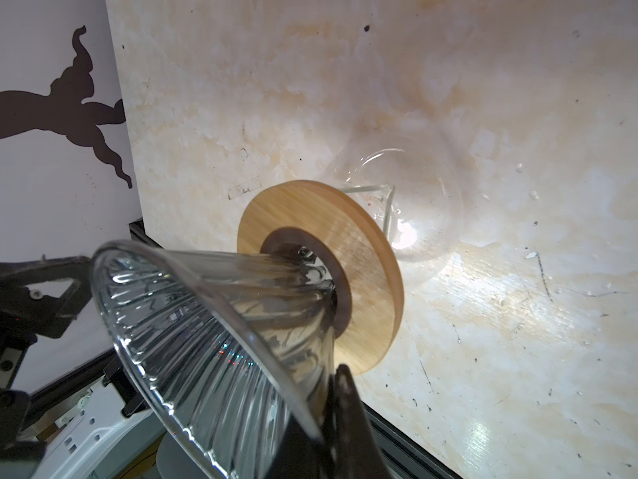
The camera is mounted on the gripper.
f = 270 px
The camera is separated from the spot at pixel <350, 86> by 213 mm.
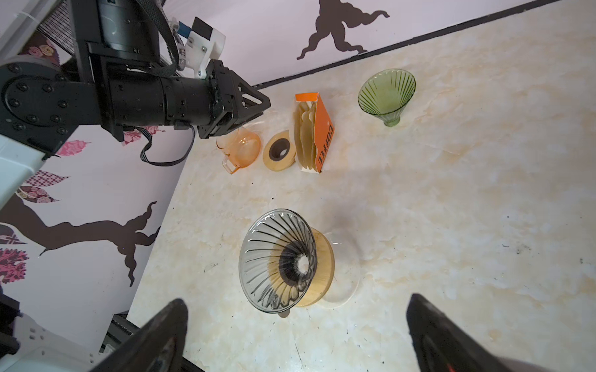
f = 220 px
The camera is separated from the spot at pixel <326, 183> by 479 mm.
